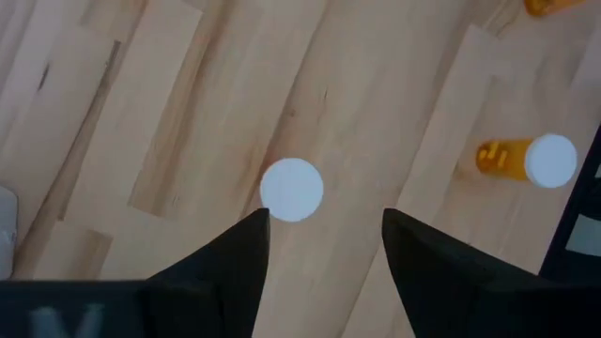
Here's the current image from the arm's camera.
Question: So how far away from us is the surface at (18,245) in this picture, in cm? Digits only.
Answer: 24.1

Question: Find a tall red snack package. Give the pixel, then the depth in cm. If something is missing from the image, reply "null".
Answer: null

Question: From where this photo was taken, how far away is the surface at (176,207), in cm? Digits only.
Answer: 26.2

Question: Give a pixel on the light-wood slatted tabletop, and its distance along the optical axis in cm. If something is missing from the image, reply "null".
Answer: (150,112), 25.2 cm

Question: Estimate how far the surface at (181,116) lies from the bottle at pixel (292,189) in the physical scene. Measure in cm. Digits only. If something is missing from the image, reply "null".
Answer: 12.1

